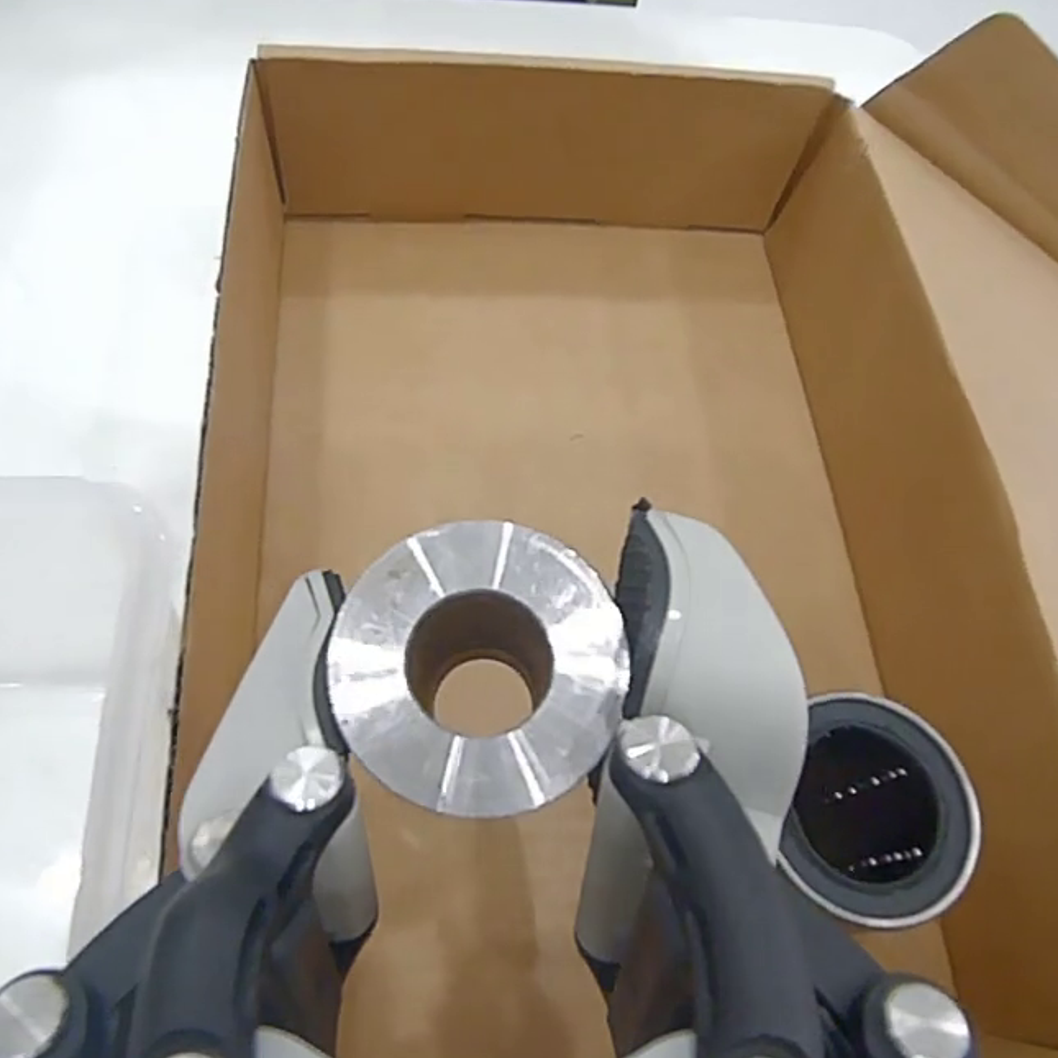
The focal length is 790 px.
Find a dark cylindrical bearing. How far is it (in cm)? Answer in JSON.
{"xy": [884, 822], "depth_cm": 18.0}
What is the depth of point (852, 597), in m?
0.269
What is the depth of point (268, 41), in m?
0.366
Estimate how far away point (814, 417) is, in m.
0.298
